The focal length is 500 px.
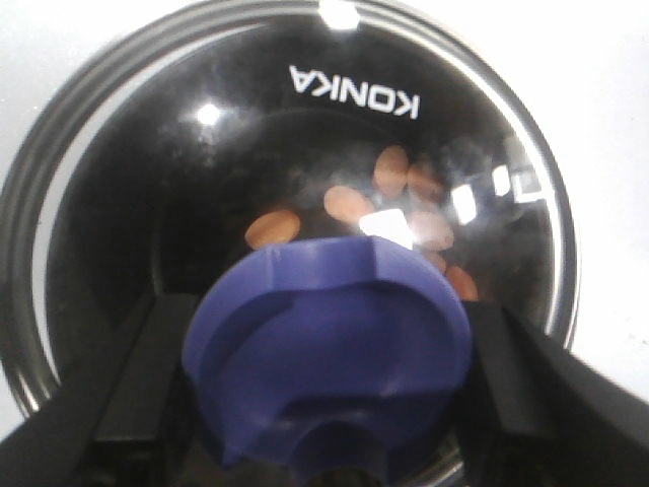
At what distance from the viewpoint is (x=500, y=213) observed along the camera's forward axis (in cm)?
19.3

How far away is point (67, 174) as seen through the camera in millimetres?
146

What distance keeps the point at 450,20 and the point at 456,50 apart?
0.242 ft

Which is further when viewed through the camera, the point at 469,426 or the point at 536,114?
the point at 536,114

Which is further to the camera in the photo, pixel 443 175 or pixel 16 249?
pixel 443 175

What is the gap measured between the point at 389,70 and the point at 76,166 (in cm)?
11.5

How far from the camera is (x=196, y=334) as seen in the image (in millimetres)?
78

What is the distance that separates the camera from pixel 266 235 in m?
0.24

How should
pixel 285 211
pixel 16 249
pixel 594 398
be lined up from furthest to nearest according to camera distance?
pixel 285 211 → pixel 16 249 → pixel 594 398

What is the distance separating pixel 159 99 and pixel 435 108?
0.368 feet

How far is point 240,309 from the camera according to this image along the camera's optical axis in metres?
0.07

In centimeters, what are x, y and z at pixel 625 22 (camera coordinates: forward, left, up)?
(25.3, -15.1, 10.0)

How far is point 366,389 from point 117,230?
0.415ft

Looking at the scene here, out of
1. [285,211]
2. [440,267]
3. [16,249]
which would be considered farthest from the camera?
[285,211]

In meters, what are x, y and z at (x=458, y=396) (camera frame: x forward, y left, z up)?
(0.088, -0.023, -0.031)

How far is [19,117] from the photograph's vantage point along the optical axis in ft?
0.78

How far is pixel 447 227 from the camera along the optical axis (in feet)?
0.76

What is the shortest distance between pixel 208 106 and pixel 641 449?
6.20 inches

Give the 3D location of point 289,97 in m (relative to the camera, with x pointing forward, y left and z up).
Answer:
(0.195, 0.014, 0.048)

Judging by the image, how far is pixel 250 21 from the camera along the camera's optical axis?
0.15 metres

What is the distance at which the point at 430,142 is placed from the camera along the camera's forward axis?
0.23m

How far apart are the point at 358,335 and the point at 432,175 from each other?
169 mm

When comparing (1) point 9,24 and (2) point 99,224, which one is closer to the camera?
(2) point 99,224
